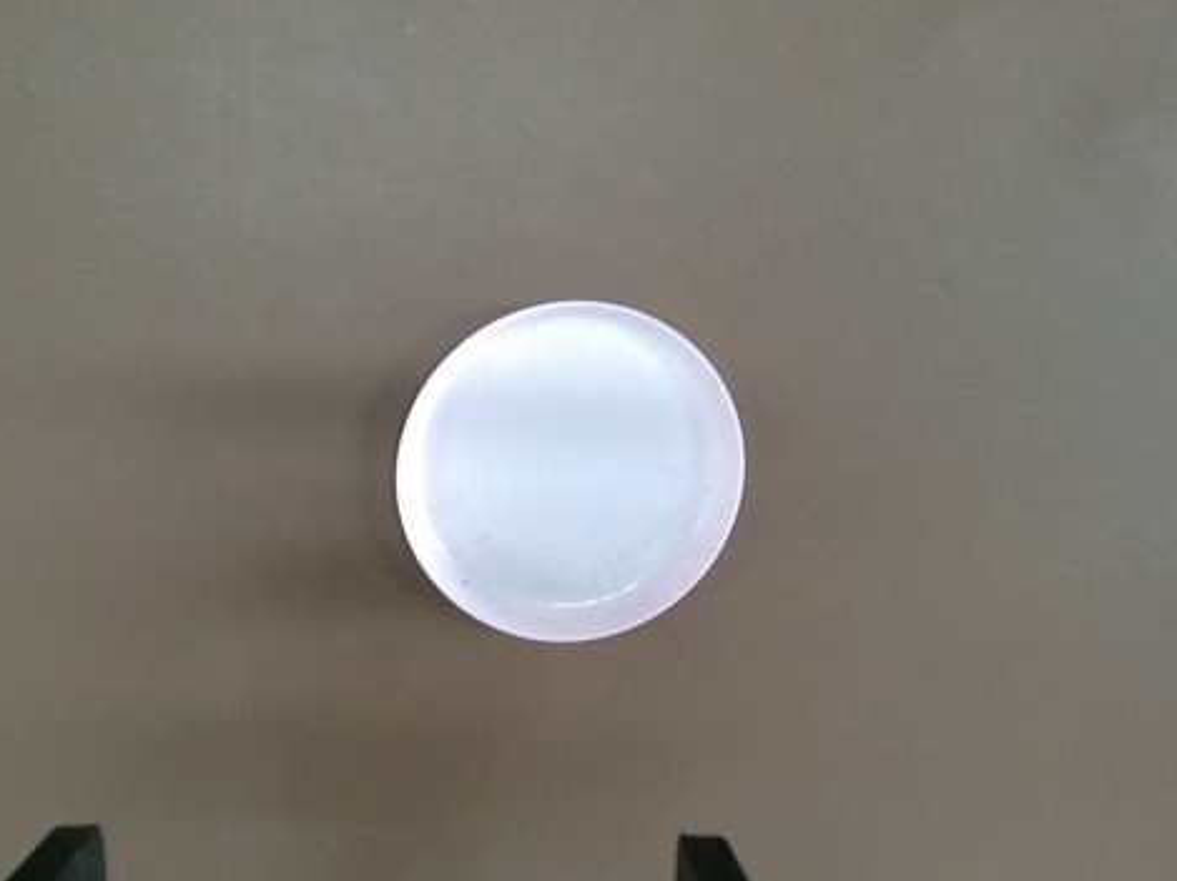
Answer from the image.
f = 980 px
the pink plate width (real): 18.6 centimetres
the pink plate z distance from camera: 53.0 centimetres
